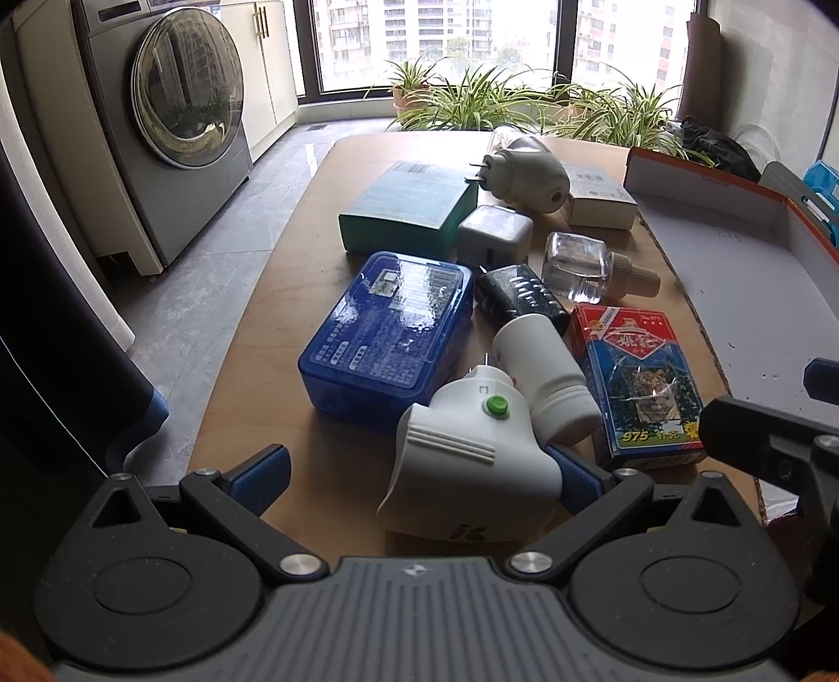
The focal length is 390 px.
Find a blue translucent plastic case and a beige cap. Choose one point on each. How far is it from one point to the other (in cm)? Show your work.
Blue translucent plastic case: pixel (388, 336), depth ≈ 16.7 cm
Beige cap: pixel (634, 278), depth ≈ 20.7 cm
Difference in the image plane ≈ 14.6 cm
Depth difference = 20.7 - 16.7 = 4.0 cm
Distance = √(difference in the image plane² + depth difference²) = √(14.6² + 4.0²) = 15.1 cm
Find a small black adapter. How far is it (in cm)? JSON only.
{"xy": [519, 297], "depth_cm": 19.7}
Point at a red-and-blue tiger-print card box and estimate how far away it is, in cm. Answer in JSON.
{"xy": [637, 378], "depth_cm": 16.5}
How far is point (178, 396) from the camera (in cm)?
63.3
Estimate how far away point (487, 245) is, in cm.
22.7
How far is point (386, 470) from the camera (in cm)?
16.3
